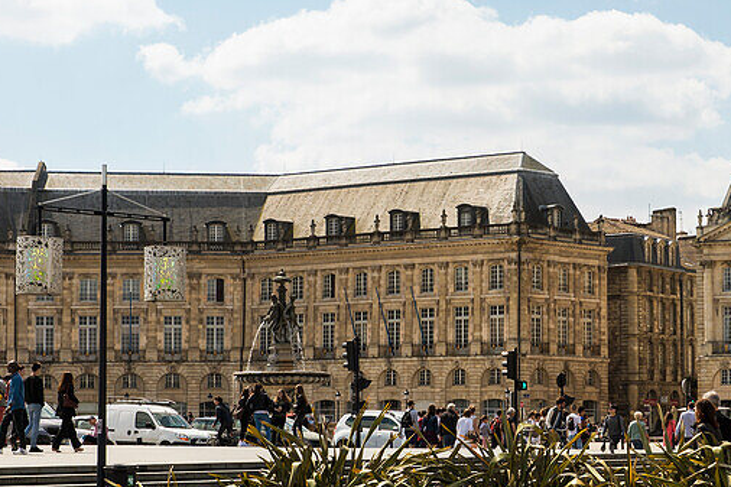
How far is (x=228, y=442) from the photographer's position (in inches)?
1873

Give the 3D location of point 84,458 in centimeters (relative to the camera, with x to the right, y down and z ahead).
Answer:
(-539, 416, 3491)

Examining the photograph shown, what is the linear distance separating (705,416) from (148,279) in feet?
120

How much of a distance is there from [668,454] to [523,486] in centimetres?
189

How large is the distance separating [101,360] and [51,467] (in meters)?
4.76

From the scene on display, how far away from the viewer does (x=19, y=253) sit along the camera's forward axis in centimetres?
5249

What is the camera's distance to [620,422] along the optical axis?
49390mm

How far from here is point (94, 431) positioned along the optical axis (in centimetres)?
4836

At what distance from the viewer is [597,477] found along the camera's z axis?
19682 millimetres

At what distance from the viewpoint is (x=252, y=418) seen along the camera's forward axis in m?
40.5

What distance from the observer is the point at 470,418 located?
45.1 meters

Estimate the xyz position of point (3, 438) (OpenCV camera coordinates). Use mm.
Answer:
(-7701, 4179, 38854)

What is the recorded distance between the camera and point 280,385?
168ft

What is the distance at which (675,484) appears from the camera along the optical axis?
710 inches

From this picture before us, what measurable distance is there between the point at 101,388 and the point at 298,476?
6911 mm

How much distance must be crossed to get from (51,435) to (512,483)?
101 ft

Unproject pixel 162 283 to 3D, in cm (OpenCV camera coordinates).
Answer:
(-615, 124, 5504)
